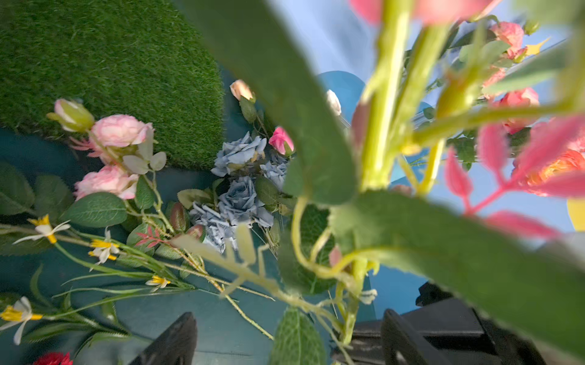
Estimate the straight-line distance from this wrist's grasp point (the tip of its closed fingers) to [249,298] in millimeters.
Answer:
306

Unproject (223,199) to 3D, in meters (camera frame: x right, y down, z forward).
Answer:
(-0.103, 0.004, 0.322)

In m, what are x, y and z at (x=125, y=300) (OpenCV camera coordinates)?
(-0.196, 0.117, 0.246)

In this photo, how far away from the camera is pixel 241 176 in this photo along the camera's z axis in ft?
1.108

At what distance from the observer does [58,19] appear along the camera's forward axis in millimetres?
254

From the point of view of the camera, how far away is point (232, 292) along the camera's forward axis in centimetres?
34.7

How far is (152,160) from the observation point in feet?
0.857

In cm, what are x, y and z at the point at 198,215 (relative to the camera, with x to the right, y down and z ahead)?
(-13.9, 2.8, 31.5)

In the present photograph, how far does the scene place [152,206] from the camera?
0.868 ft

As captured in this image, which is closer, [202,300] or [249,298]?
[202,300]

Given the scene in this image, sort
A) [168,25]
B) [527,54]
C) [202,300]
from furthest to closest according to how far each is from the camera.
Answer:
[527,54] > [168,25] > [202,300]

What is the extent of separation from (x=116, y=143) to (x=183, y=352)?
23.6cm

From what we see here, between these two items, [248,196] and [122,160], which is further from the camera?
[248,196]

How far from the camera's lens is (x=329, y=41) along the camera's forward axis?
0.475 meters

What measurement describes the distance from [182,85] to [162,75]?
3.0 cm

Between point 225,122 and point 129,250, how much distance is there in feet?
0.878

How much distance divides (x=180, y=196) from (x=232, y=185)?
7.7 centimetres

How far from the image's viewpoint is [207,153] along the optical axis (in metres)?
0.361

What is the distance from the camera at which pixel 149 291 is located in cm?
26.2

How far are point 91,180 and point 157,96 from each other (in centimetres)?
16.3

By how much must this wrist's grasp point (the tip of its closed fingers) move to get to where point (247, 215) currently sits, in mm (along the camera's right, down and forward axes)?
(-65, -23, 227)

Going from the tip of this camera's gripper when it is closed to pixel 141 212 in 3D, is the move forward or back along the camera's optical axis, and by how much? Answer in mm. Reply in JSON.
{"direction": "forward", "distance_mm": 155}

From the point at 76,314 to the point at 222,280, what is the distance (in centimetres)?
16.4

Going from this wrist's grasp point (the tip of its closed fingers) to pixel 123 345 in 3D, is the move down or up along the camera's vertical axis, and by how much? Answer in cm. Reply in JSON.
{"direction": "down", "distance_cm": 11.1}

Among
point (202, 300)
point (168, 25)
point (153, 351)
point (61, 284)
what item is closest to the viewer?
point (153, 351)

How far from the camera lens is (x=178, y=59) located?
0.357 meters
